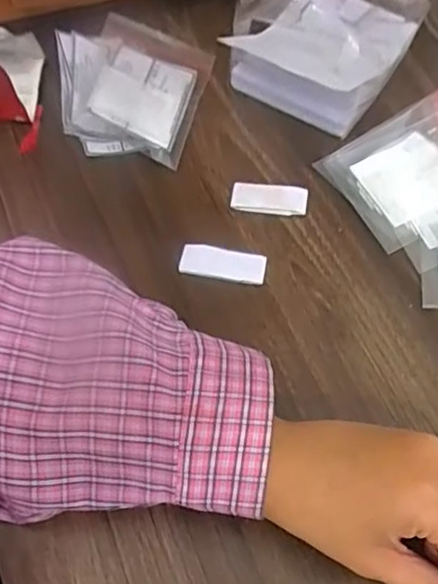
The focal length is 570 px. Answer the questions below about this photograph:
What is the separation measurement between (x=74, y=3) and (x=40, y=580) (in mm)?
355

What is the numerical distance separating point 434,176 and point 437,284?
0.246 ft

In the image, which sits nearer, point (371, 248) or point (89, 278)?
point (89, 278)

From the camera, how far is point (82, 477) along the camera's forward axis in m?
0.234

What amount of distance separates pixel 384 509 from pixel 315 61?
28.1 cm

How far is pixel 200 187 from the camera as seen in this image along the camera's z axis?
36.6 cm

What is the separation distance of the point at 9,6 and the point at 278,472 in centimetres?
34.8

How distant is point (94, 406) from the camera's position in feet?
0.758

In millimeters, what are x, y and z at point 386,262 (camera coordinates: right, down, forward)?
(98, -15, 337)

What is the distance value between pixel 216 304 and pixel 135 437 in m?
0.110

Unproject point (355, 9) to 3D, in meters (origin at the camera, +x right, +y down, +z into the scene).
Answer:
(0.088, -0.172, 0.404)

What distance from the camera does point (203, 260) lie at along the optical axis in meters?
0.333

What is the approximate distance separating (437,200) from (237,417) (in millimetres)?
203

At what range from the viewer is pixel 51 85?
1.343 feet

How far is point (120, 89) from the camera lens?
1.250 feet

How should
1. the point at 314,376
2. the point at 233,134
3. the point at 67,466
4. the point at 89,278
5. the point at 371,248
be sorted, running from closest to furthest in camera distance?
the point at 67,466 → the point at 89,278 → the point at 314,376 → the point at 371,248 → the point at 233,134

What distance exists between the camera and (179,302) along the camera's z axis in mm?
324

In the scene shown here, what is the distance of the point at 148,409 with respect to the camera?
9.01 inches

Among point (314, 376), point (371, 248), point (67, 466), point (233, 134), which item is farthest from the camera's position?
point (233, 134)

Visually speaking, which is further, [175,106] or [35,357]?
[175,106]

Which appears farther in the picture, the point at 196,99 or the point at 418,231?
the point at 196,99

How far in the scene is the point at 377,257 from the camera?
0.339 m

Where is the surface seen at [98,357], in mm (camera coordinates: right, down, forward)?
(-49, 28, 237)
